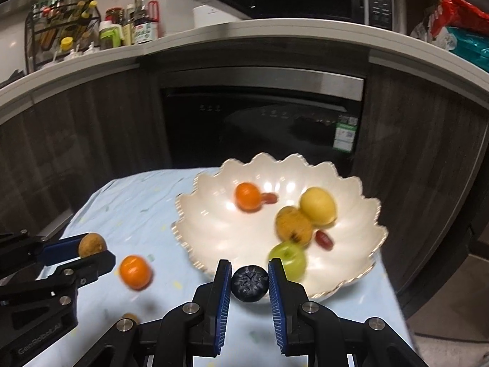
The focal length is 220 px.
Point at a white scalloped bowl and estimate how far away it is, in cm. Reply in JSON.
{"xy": [210, 228], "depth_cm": 32.3}
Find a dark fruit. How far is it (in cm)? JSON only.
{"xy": [324, 241], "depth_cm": 29.1}
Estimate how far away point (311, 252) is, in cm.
29.5
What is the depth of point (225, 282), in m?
0.10
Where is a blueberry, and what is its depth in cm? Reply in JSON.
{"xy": [250, 282], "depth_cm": 10.8}
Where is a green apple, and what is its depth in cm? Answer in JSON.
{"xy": [292, 255], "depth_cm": 23.7}
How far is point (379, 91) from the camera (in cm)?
34.7
